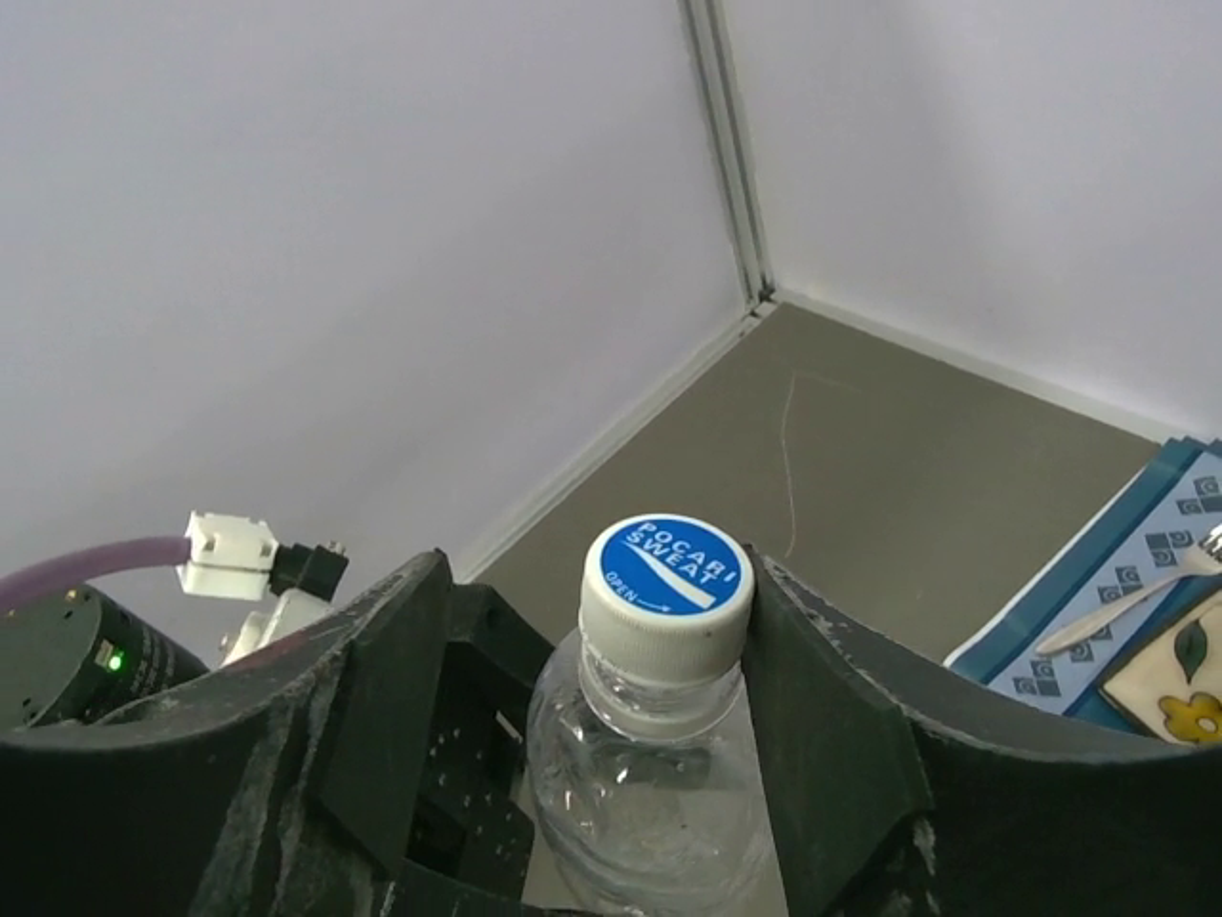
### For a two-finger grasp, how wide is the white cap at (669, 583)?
2.7 centimetres

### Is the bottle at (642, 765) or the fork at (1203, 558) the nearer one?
The bottle

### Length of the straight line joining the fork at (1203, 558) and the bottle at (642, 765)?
59.6 centimetres

